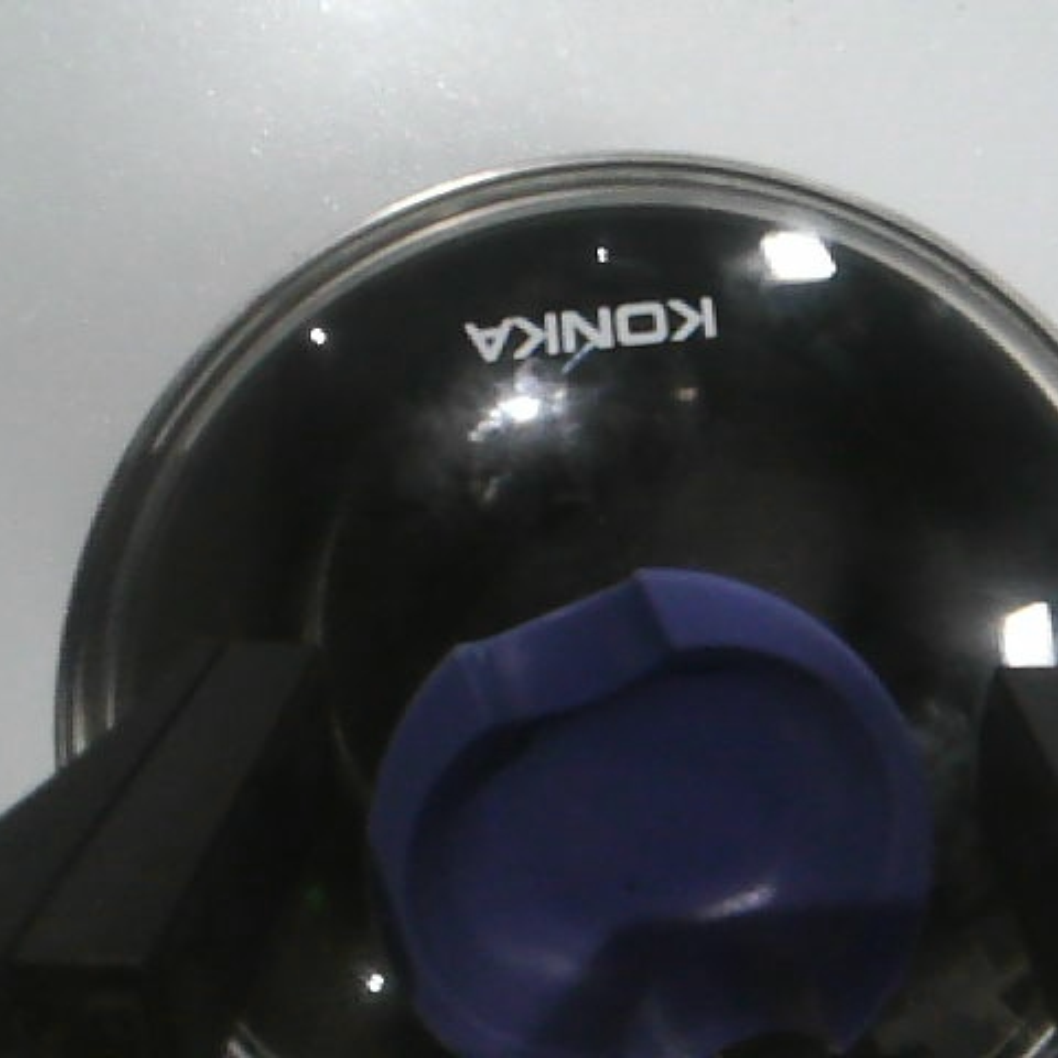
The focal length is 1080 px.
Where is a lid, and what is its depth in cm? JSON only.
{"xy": [633, 441], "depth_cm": 15.4}
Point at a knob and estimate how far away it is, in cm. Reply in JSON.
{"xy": [653, 827], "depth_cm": 11.0}
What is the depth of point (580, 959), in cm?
11.0
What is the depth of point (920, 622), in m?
0.15
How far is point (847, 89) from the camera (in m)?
0.25
